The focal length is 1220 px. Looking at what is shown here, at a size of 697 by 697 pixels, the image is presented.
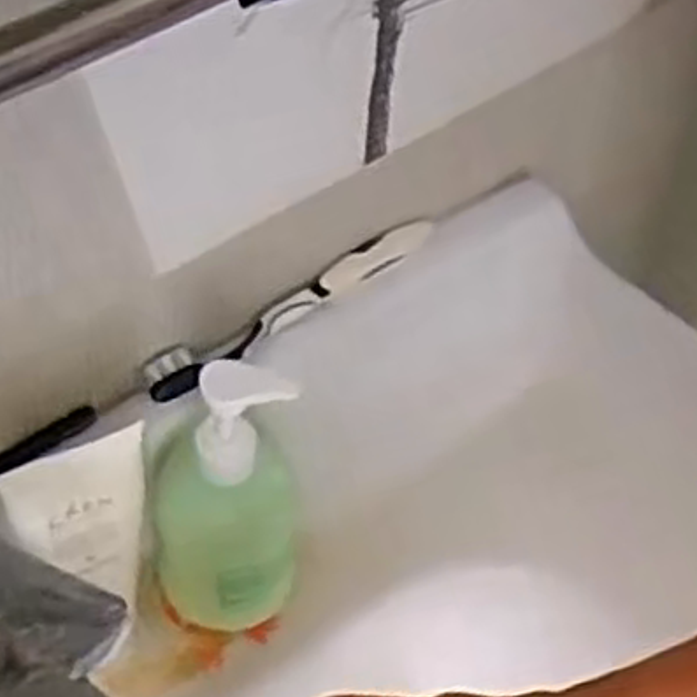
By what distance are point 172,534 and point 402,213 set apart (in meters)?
0.23

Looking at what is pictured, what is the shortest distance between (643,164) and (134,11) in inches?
20.97

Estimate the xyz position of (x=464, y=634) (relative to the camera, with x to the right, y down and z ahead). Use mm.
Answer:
(55, 138, 600)

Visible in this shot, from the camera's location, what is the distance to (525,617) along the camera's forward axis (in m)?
0.61

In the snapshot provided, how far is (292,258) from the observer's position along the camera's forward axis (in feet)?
2.02

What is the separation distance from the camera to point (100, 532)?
0.51m

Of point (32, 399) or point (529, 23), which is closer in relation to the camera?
point (32, 399)

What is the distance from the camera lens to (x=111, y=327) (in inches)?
21.52

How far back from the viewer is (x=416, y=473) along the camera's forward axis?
2.073ft

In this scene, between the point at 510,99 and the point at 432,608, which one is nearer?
the point at 432,608

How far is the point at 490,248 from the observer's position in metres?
0.68

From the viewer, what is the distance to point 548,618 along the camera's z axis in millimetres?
607

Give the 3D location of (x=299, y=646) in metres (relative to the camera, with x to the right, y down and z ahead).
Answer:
(-0.024, 0.142, 0.584)

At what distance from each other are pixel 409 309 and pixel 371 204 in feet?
0.20

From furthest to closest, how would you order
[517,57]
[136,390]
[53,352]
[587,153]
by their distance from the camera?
[587,153] → [517,57] → [136,390] → [53,352]

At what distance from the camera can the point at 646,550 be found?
62.2 centimetres

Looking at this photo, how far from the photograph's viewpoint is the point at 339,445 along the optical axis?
616mm

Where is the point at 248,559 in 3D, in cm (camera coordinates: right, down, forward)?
(-4.5, 9.5, 55.0)

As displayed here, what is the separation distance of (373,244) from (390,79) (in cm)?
10.1

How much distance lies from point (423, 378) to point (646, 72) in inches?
10.33

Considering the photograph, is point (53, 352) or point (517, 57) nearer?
point (53, 352)

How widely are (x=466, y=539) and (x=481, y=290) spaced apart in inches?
5.40

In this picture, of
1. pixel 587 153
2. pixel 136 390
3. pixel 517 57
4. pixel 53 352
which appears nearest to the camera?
pixel 53 352
